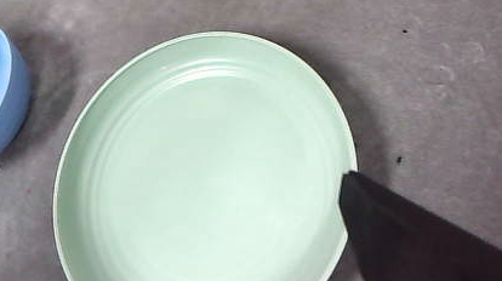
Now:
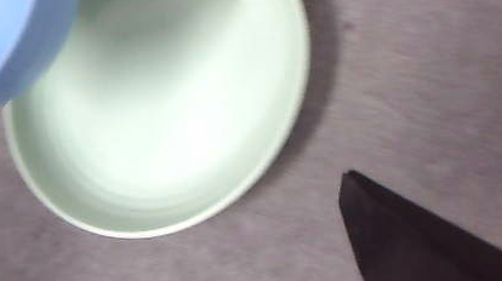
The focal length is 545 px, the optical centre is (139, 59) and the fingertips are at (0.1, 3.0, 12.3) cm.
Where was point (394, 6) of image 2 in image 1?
[445, 145]
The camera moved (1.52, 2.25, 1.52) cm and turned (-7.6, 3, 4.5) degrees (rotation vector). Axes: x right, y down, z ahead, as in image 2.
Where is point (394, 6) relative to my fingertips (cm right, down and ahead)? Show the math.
Same point in image 1: (445, 145)
Lens distortion: small
Corrected for the turn = (445, 145) rotated by (7.6, -3, -4.5) degrees = (409, 49)
Shift in y = 49 - 6 = 43 px
Pixels from centre = 49 - 59 = -10 px
Depth = (focal length * move down - pixels from centre * move ahead) / shift = (545 * 2.25 - (-10) * 1.52) / 43 = (1226.25 - (-15.2)) / 43 = 1241.45 / 43 = 28.9 cm
Right of the camera = (x - centre x) * depth / focal length = (394 - 139) * 28.9 / 545 = 13.5 cm
Down from the camera = (y - centre y) * depth / focal length = (6 - 59) * 28.9 / 545 = -2.8 cm
From the fingertips = (right, down, depth) - fingertips = (13.5, -2.8, 28.9) - (0.1, 3.0, 12.3) = (13.4, -5.8, 16.6) cm
Between the fingers? no
